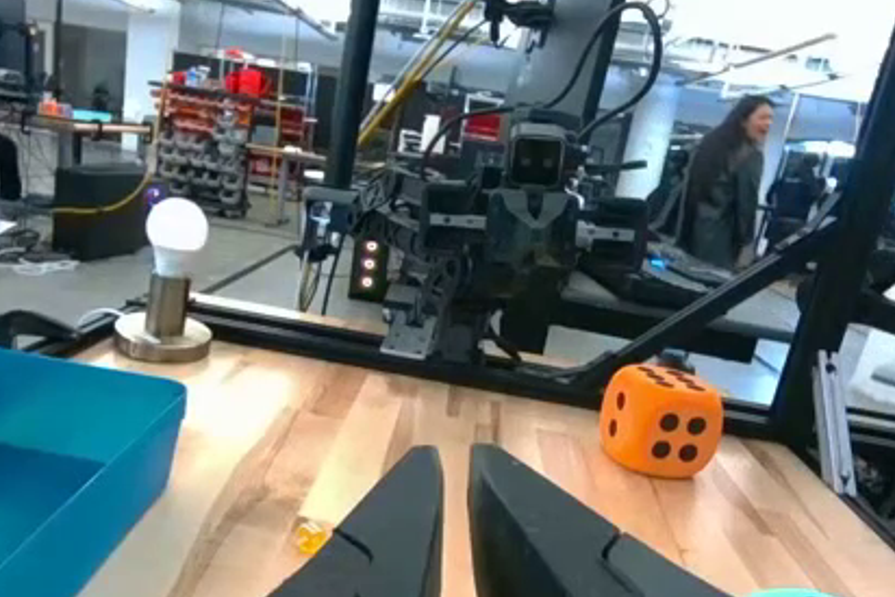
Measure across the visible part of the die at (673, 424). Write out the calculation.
Physical span ≈ 10.0 cm
Edge pixels: (603, 409), (720, 435)
Apparent span = √((720 - 603)² + (435 - 409)²) = 120 px
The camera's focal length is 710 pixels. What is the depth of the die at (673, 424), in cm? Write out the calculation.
Distance = focal length × physical span / apparent span = 710 × 10.0 / 120 = 59.2 cm
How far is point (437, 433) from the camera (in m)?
0.632
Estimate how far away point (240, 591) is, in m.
0.382
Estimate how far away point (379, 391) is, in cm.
71.3
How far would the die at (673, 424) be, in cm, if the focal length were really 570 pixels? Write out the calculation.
Distance = focal length × physical span / apparent span = 570 × 10.0 / 120 = 47.5 cm
